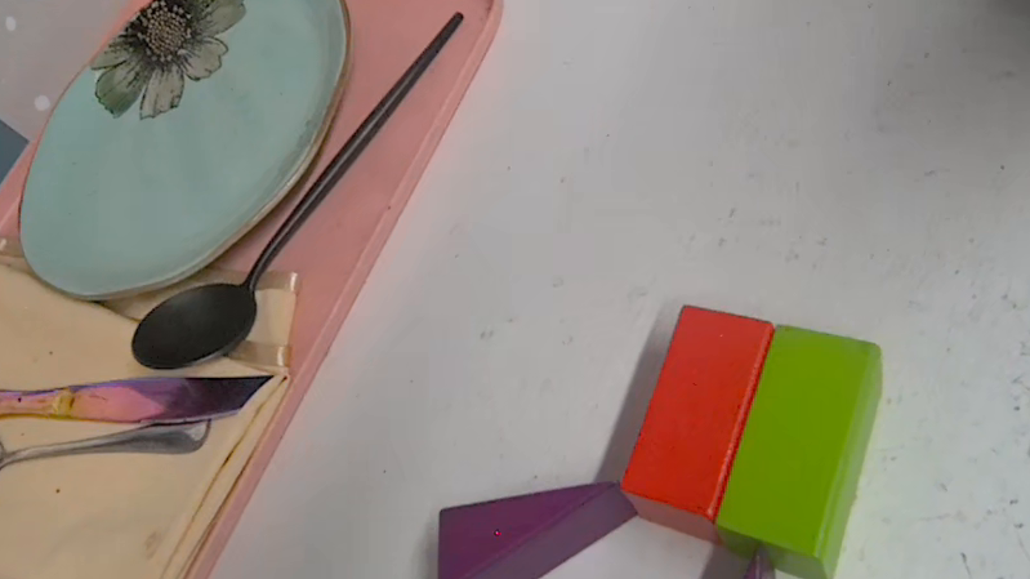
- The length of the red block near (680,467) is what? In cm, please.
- 6.2cm.
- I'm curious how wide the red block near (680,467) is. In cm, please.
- 2.7cm.
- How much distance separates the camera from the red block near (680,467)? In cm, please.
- 25.2cm.
